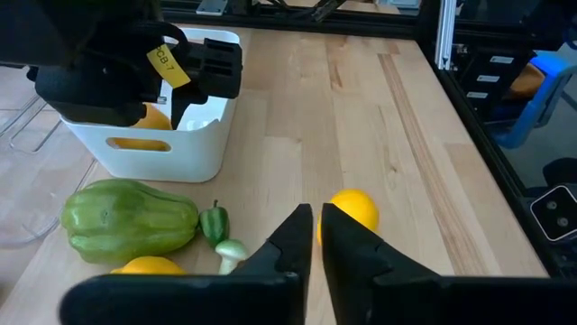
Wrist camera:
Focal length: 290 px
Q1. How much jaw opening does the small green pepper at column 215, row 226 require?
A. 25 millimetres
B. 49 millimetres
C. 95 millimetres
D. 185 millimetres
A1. A.

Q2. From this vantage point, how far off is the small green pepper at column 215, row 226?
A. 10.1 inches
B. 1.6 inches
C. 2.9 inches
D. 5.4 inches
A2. A.

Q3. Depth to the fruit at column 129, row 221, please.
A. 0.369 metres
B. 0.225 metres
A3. B.

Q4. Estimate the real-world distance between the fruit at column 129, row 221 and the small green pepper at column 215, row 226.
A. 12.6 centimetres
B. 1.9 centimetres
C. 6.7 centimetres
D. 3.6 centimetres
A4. C.

